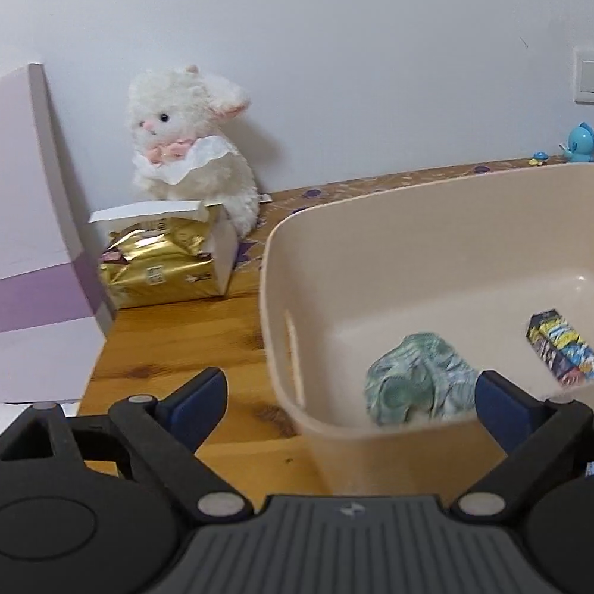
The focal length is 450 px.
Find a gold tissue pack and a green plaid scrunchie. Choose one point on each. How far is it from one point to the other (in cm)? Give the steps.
Gold tissue pack: at (162, 262), depth ~ 43.2 cm
Green plaid scrunchie: at (421, 387), depth ~ 27.7 cm
Offset across the image ~ 25.5 cm
Depth offset = 43.2 - 27.7 = 15.5 cm
Straight-line distance = sqrt(offset across the image**2 + depth offset**2) = sqrt(25.5**2 + 15.5**2) = 29.8 cm
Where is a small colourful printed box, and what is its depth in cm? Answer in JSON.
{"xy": [566, 348], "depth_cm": 29.7}
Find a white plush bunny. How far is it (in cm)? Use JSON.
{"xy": [191, 149], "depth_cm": 47.4}
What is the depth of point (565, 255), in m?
0.380
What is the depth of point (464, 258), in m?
0.368
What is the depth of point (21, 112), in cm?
46.3
